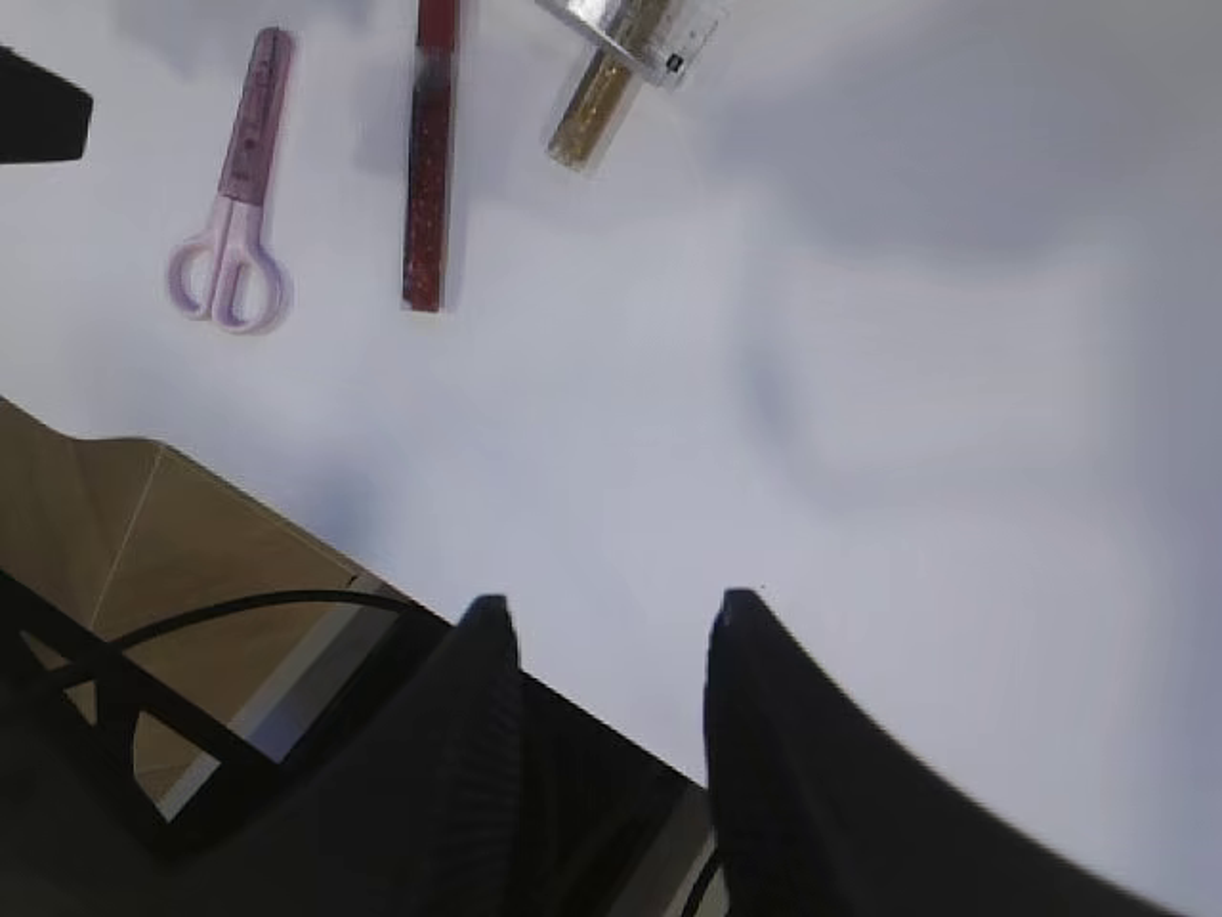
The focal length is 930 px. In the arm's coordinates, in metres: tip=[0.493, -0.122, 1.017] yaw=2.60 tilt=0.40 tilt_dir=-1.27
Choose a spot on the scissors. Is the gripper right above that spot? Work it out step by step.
Scissors: at (239, 191)
Going straight down, the gripper lands at: (783, 392)
Gap right in the image: about -0.223 m
Gap up in the image: about 0.075 m
Image right, in the arm's axes = (cos(yaw), sin(yaw)) = (cos(2.60), sin(2.60)) = (-0.857, 0.516)
Image up, in the arm's axes = (-sin(yaw), cos(yaw)) = (-0.516, -0.857)
Move = gap right * image right + gap up * image up = -0.223 * (-0.857, 0.516) + 0.075 * (-0.516, -0.857) = (0.152, -0.179) m
New position = tip + move = (0.493, -0.122) + (0.152, -0.179) = (0.645, -0.301) m
Length of the move = sqrt(0.152^2 + (-0.179)^2) = 0.235 m
Lined up (within 0.02 m)? 0.235 >= 0.02, so no
